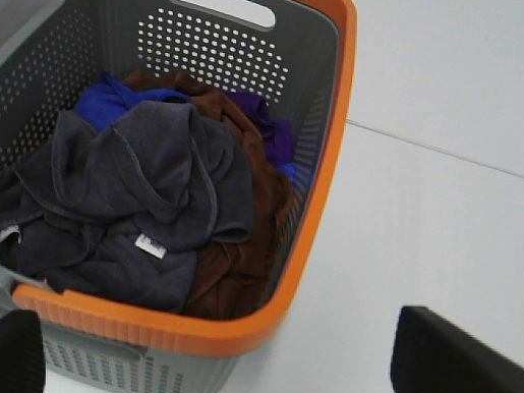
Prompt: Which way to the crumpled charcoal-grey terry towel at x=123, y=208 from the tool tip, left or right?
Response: Looks like left.

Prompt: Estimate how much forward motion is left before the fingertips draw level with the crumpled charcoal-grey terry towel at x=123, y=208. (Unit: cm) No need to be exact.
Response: 29 cm in the pointing direction.

